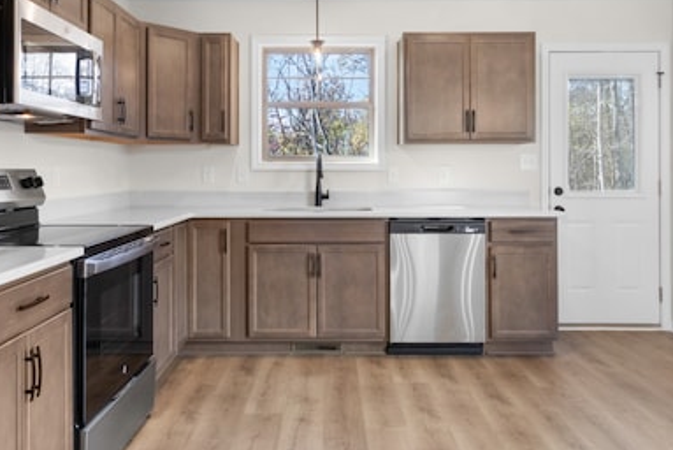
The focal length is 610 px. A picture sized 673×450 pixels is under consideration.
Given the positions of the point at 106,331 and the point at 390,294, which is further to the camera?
the point at 390,294

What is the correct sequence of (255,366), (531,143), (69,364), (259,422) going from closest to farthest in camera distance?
(69,364) → (259,422) → (255,366) → (531,143)

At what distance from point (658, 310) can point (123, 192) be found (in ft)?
12.9

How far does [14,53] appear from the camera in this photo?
207 cm

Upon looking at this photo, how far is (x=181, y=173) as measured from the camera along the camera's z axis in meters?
4.42

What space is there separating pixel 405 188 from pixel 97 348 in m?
2.74

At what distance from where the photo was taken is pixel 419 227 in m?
3.90

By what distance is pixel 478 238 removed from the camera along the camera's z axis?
390 cm

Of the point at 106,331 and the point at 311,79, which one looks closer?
the point at 106,331

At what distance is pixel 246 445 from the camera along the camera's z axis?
2634 mm

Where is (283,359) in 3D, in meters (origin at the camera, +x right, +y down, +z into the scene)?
(-0.34, 0.83, 3.87)

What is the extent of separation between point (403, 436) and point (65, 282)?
62.7 inches

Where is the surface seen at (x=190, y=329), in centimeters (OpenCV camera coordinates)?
(-92, 65, 382)

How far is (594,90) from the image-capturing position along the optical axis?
4.54 metres

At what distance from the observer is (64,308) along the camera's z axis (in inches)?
79.2

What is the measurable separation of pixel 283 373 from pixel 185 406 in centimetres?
70

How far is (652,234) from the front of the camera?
4.60 m

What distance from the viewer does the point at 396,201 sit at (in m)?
4.50

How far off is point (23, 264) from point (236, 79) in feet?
8.95

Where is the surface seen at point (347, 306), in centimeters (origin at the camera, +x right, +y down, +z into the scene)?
(6, 51, 391)

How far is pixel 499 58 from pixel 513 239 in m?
1.24

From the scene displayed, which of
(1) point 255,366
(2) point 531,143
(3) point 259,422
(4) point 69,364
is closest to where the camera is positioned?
(4) point 69,364
